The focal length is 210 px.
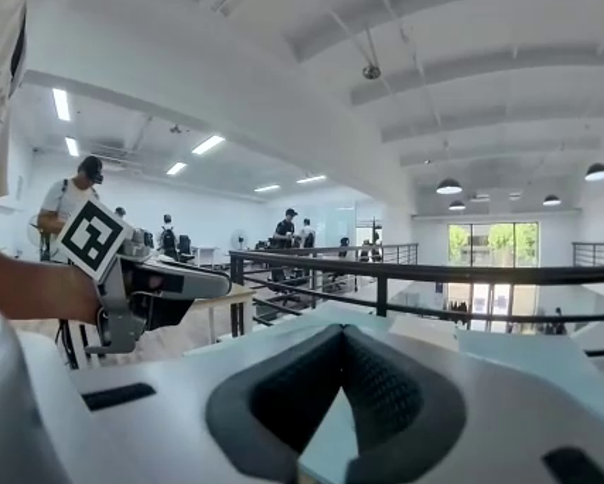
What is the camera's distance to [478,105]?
275.4cm

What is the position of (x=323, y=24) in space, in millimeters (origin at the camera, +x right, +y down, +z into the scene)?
(140, -2596, 1838)

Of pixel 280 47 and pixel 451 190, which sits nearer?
pixel 280 47

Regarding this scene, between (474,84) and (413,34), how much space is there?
60.94 inches

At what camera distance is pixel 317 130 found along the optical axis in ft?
9.822

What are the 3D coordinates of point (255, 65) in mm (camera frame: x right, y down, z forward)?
(-639, -2073, 2099)

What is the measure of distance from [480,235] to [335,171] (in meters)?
5.094

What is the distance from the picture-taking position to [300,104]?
8.872 ft

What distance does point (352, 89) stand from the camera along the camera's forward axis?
3181 mm

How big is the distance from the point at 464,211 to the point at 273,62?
6.271m

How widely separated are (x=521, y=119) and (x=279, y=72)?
4.516 metres

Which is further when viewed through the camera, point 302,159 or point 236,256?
point 302,159

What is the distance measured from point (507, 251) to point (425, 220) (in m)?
2.717

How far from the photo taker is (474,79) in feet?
7.183

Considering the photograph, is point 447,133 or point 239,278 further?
point 447,133

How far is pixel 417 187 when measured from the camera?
20.103 feet

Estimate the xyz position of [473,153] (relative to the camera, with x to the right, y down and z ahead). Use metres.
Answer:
(4.317, -2.243, 4.096)

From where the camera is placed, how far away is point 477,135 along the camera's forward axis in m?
3.528

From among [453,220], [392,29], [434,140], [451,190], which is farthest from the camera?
[453,220]

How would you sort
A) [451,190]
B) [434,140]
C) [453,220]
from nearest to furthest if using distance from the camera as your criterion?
[451,190]
[434,140]
[453,220]

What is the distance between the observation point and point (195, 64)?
1.627 meters

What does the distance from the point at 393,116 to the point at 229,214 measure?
560.6cm

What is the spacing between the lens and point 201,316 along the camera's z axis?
9.787 ft
